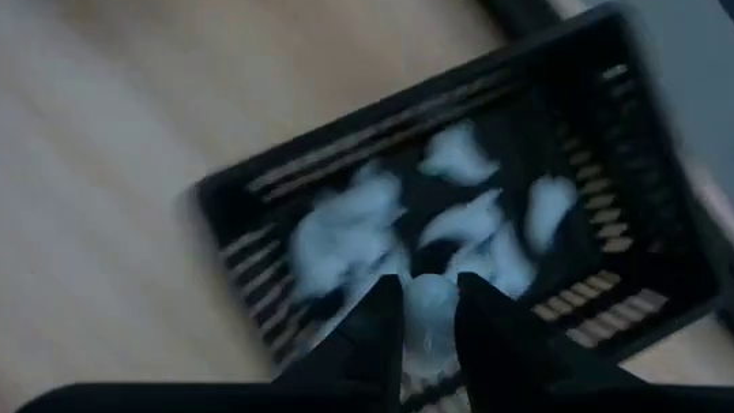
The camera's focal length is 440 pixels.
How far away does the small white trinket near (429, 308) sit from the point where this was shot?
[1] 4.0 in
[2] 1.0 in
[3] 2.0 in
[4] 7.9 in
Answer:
1
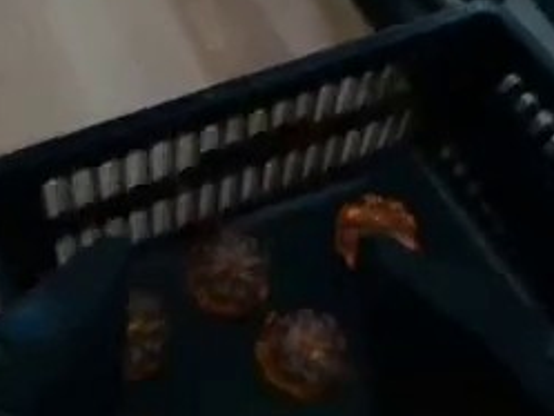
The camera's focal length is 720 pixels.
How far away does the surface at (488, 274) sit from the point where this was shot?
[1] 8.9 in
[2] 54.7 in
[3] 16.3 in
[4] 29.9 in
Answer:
1
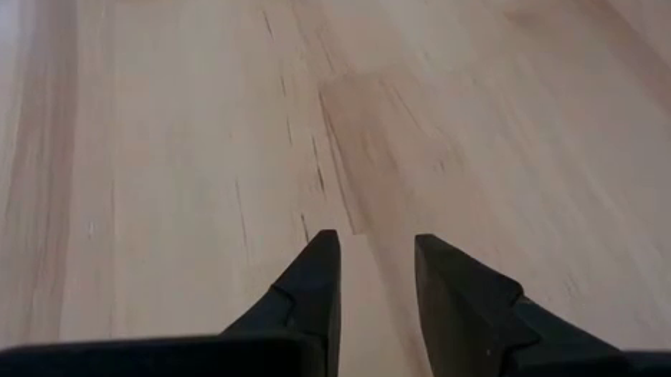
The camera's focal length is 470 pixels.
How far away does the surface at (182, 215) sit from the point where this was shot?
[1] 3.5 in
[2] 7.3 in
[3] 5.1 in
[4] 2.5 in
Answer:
2
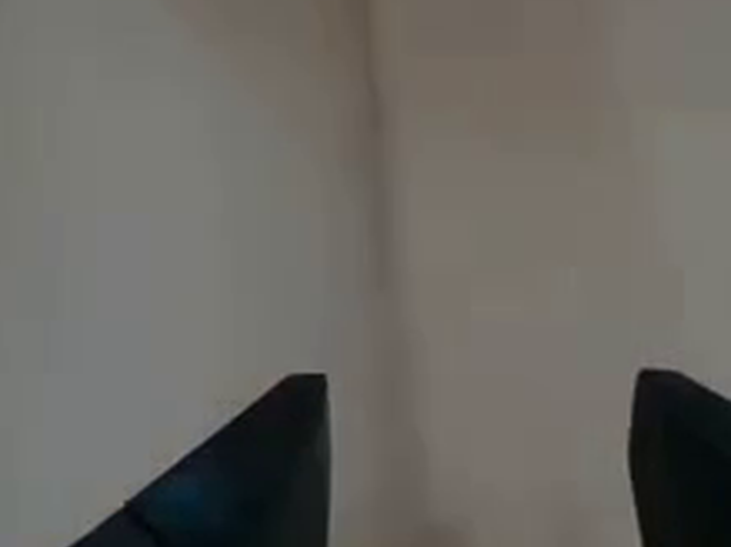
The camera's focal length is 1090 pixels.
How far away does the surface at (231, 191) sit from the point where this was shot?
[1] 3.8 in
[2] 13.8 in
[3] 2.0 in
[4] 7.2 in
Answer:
4
